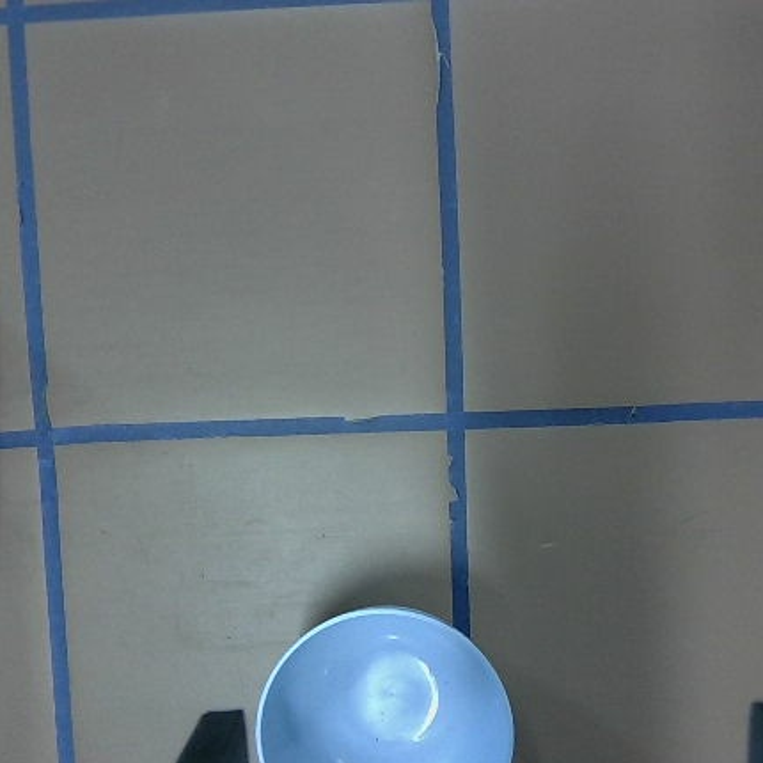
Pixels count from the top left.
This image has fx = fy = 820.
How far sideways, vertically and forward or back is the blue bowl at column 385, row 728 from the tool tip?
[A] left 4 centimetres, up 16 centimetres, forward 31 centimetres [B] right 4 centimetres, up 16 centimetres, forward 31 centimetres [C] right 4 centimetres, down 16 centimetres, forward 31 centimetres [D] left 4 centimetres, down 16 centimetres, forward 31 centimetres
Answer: [D]
